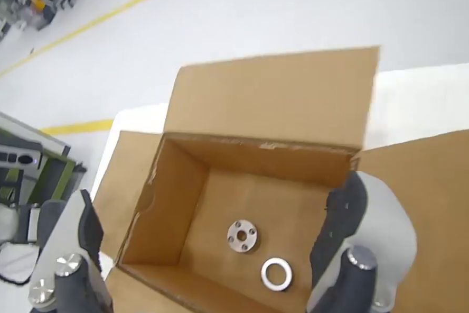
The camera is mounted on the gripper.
[request] The disc: how wide?
[reply] 0.056 m
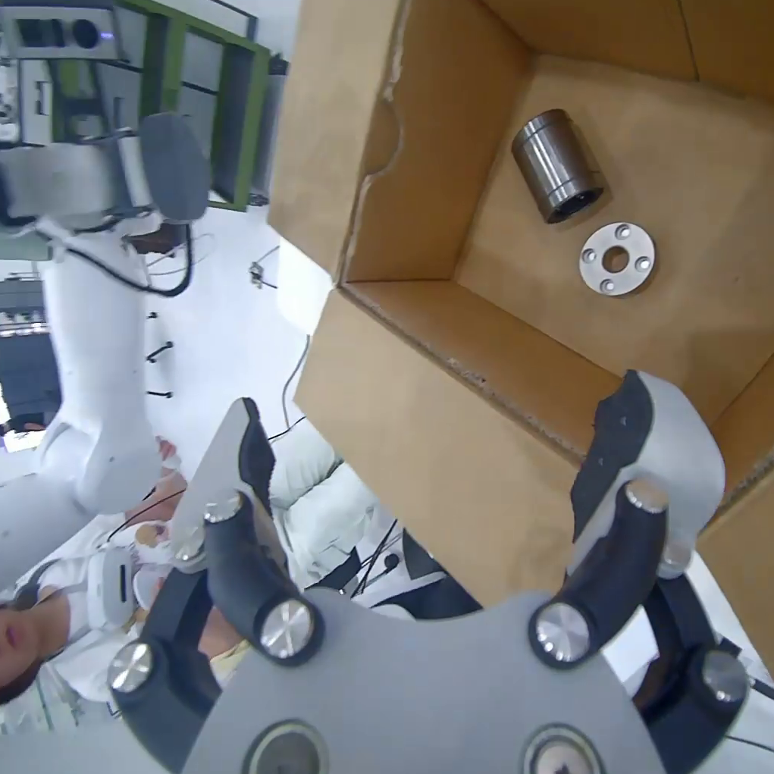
[request] The cylinder: how wide?
[reply] 0.051 m
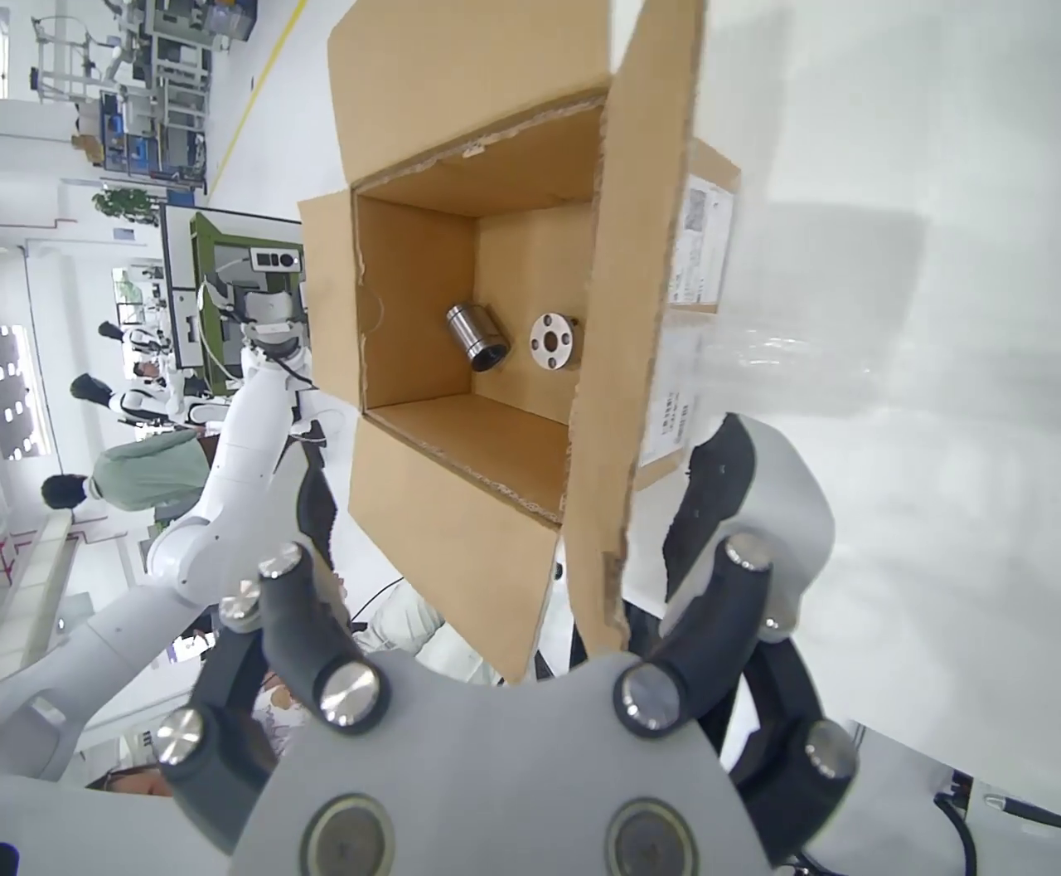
[request] The dark metal cylinder: how wide?
[reply] 0.049 m
